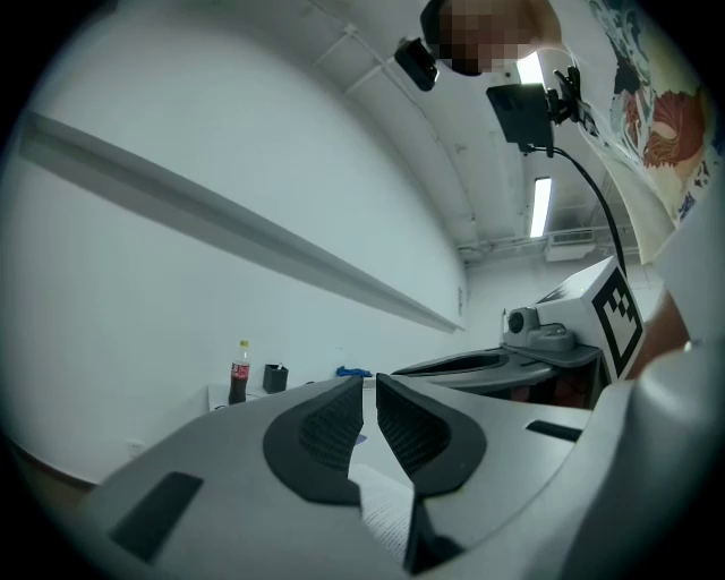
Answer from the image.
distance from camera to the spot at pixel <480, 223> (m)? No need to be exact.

2.65

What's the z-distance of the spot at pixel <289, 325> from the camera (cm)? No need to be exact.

84

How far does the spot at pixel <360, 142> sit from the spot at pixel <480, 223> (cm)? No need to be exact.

258

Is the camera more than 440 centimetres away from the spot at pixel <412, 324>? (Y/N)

N

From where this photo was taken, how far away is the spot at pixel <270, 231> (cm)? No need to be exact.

74

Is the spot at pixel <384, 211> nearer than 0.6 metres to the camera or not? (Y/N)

N

